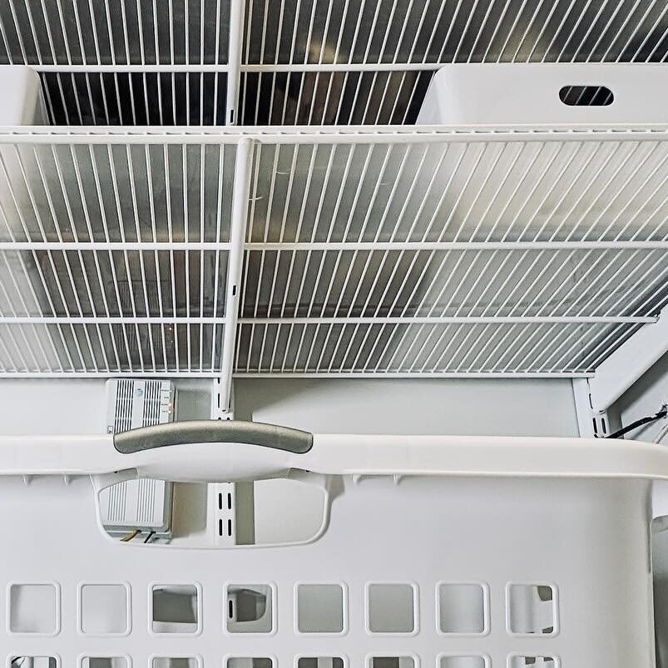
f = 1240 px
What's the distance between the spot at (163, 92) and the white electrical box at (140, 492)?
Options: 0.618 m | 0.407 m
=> 0.407 m
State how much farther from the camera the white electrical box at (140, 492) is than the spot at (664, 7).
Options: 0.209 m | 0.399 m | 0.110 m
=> 0.209 m
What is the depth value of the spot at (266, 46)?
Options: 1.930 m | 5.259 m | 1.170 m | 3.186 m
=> 1.170 m
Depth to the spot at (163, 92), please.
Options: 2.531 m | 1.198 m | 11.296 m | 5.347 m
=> 1.198 m
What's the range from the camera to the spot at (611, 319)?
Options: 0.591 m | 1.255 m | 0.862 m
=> 1.255 m
